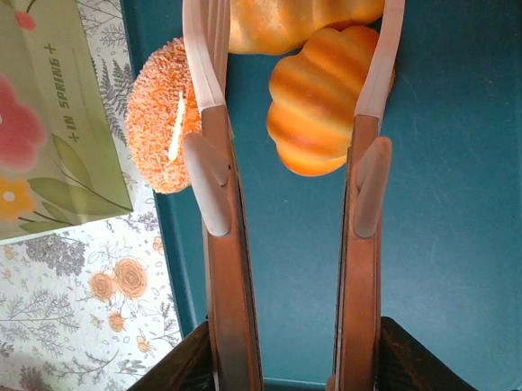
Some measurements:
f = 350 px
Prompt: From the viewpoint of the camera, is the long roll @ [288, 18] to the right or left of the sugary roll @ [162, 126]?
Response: Right

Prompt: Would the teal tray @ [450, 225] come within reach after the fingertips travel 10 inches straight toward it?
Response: Yep

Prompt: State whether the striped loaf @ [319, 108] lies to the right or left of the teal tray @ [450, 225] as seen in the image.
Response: Left

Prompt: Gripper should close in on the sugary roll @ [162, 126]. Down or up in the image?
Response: Up

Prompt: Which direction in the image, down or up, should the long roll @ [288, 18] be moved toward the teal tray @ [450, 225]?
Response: Down

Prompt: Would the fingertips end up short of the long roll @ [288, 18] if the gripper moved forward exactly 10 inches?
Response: Nope

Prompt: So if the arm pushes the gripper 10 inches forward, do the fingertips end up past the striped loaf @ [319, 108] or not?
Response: Yep

